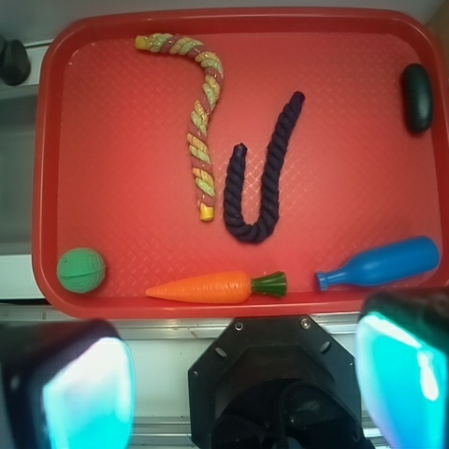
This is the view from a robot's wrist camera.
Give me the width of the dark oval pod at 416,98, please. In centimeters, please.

About 2.7cm across.

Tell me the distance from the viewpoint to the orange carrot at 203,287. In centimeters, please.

27.7cm, roughly.

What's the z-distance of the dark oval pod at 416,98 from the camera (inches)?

Estimated at 11.7in.

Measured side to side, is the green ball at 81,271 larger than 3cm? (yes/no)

yes

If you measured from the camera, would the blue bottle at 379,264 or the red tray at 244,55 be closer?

That would be the blue bottle.

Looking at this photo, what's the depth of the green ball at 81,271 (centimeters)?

27.3cm from the camera.

